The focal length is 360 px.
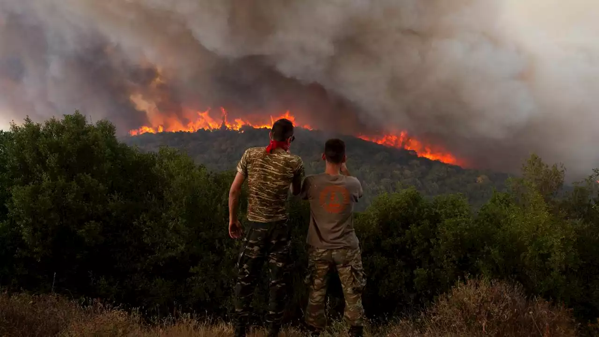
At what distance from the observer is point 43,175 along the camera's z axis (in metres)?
11.6

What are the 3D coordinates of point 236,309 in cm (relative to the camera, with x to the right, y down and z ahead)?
(-110, 244, 626)

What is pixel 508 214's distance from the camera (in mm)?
11453

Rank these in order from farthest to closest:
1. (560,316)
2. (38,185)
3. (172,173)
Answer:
1. (172,173)
2. (38,185)
3. (560,316)

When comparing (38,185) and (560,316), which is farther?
(38,185)

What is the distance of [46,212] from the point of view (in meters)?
11.1

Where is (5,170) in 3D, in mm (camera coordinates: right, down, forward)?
(-10611, 76, 13039)

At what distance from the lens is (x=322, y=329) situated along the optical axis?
649 centimetres

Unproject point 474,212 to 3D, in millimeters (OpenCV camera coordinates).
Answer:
(5524, 1398, 11422)

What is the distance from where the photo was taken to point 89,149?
43.4ft

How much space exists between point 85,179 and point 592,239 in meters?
15.6

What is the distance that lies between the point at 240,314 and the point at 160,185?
341 inches

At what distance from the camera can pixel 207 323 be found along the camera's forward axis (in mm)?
8844

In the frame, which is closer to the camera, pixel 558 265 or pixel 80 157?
pixel 558 265

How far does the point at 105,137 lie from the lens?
1466cm

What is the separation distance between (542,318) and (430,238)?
368 centimetres

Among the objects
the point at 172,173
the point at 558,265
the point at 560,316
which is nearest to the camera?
the point at 560,316

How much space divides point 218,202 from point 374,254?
17.6 ft

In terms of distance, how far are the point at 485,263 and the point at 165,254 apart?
30.0 ft

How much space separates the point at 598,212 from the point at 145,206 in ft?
51.2

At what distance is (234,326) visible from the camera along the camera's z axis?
298 inches

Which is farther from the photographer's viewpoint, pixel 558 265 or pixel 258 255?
pixel 558 265

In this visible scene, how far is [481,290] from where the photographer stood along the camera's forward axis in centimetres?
768
